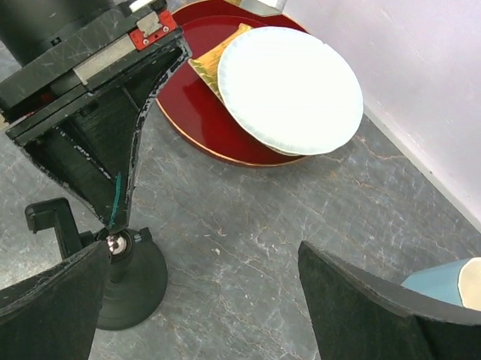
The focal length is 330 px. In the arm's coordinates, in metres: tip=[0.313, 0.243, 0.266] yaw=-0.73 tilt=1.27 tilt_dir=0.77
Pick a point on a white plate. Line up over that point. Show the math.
White plate: at (289, 89)
Going straight down, the gripper lands at: (158, 305)
Gap right in the picture ≈ 0.169 m
Gap up in the picture ≈ 0.299 m
Picture right, in the arm's axes = (cos(yaw), sin(yaw)) = (cos(-0.73), sin(-0.73)) = (0.745, -0.667)
Picture up, in the arm's axes = (-sin(yaw), cos(yaw)) = (0.667, 0.745)
Move = gap right × picture right + gap up × picture up = 0.169 × (0.745, -0.667) + 0.299 × (0.667, 0.745) = (0.325, 0.110) m
Goal = tip + move = (0.313, 0.243) + (0.325, 0.110) = (0.638, 0.353) m
Length of the move = √(0.325² + 0.110²) = 0.343 m
Already lined up (within 0.02 m)? 0.343 ≥ 0.02, so no
